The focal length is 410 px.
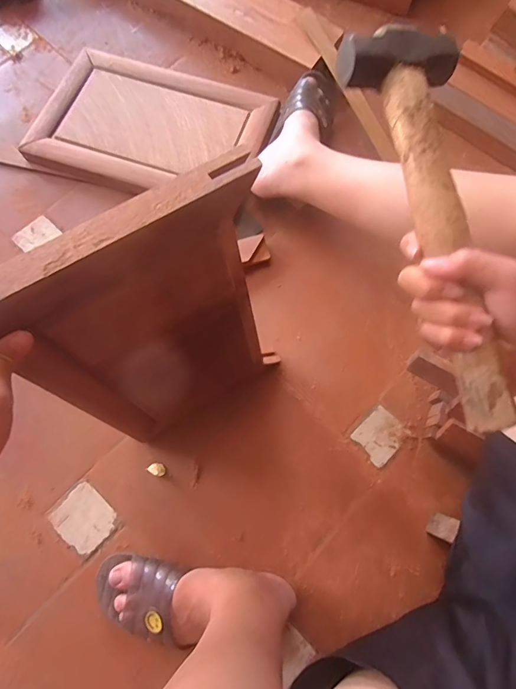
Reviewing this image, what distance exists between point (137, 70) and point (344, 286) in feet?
1.741

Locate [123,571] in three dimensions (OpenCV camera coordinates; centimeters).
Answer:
(-17.3, 29.2, 52.6)

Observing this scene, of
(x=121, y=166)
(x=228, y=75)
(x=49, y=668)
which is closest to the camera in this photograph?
(x=49, y=668)

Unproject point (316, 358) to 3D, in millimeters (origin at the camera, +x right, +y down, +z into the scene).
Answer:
(89, 21, 624)

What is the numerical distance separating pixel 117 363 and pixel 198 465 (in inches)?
9.83

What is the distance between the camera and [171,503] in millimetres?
569

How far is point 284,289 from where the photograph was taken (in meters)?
0.659

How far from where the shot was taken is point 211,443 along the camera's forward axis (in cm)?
59.3

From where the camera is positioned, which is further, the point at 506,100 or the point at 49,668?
the point at 506,100

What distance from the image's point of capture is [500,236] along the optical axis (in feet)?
1.558

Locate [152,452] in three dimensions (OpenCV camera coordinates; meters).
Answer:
(-0.150, 0.155, 0.585)

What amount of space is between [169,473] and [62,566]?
0.185 m

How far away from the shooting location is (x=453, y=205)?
0.302 meters

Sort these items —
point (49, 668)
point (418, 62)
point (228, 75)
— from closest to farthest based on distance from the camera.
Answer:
1. point (418, 62)
2. point (49, 668)
3. point (228, 75)

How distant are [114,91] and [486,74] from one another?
2.103 feet

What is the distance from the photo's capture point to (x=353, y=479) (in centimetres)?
59.0

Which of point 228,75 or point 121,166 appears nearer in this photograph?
point 121,166

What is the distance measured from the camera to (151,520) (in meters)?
0.566

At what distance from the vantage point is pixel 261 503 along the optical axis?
57.9 cm

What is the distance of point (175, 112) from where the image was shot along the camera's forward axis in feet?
2.301

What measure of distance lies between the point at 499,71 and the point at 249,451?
0.758 metres

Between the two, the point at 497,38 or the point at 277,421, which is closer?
the point at 277,421

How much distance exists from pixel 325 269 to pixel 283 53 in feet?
1.294
